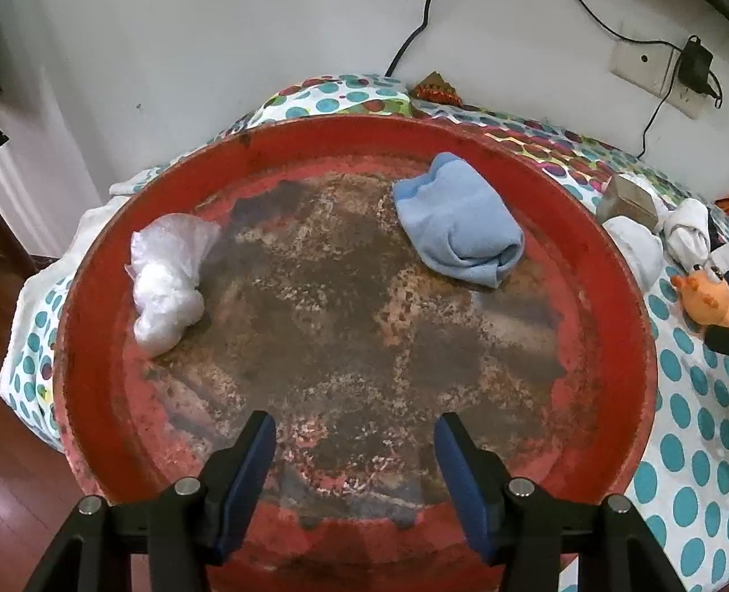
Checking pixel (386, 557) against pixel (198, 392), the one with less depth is pixel (386, 557).
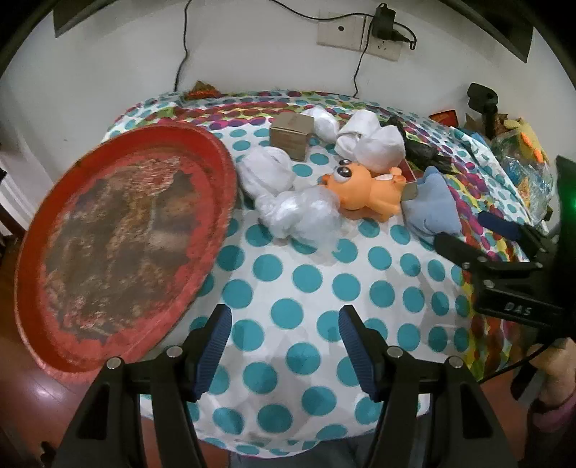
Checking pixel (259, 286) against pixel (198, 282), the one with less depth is pixel (198, 282).
